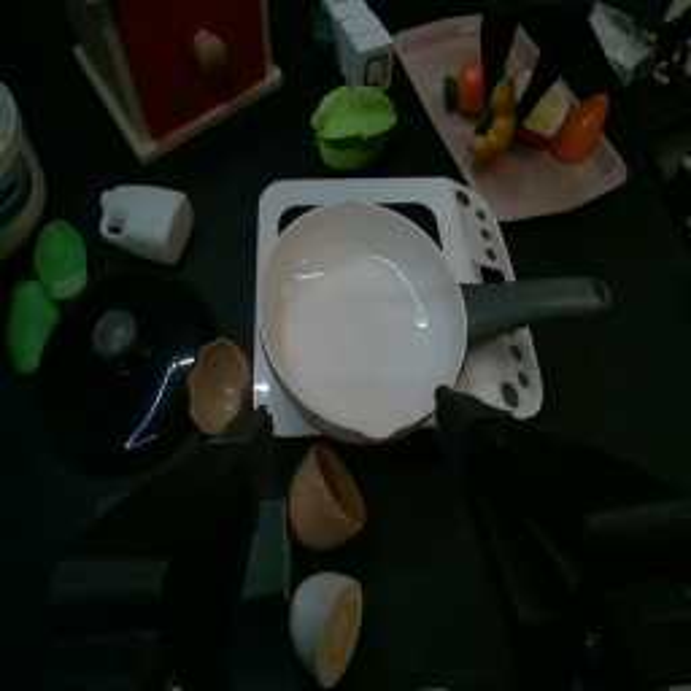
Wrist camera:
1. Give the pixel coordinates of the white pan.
(352, 311)
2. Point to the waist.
I don't see any waist in this image.
